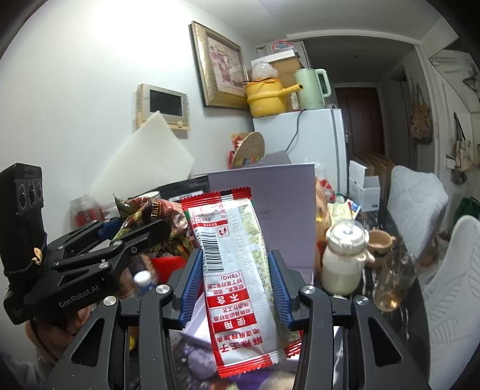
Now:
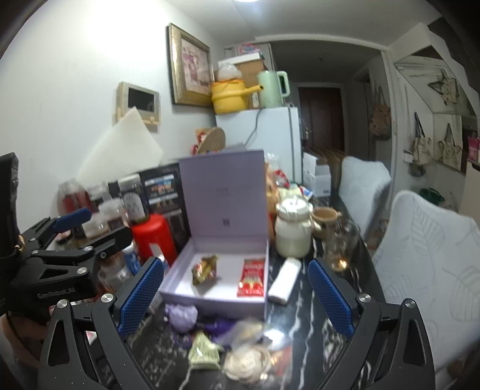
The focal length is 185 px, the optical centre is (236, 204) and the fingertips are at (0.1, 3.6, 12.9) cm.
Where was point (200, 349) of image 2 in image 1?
out of view
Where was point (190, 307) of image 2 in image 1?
[212, 354]
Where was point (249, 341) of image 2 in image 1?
out of view
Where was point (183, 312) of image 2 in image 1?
[203, 359]
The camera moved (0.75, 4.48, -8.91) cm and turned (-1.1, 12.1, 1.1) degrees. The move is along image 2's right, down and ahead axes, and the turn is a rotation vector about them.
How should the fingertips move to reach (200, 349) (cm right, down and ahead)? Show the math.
Match in image 1: out of view, so can't triangulate
Depth by eye ≈ 23.4 cm
Right of the camera ≈ -5.9 cm
Down from the camera ≈ 24.1 cm
From the fingertips = (right, down, depth) − fingertips = (-5.9, 24.1, 23.4) − (0.1, 3.6, 12.9) = (-6.0, 20.5, 10.5) cm
Would the fingertips close on that exact spot? no
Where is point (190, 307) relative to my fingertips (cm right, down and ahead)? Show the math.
Match in image 1: (212, 354)
Lens distortion: too large to triangulate
Depth by eye ≈ 31.8 cm
Right of the camera ≈ -9.1 cm
Down from the camera ≈ 20.3 cm
From the fingertips = (right, down, depth) − fingertips = (-9.1, 20.3, 31.8) − (0.1, 3.6, 12.9) = (-9.2, 16.7, 18.9) cm
Would the fingertips close on that exact spot? no
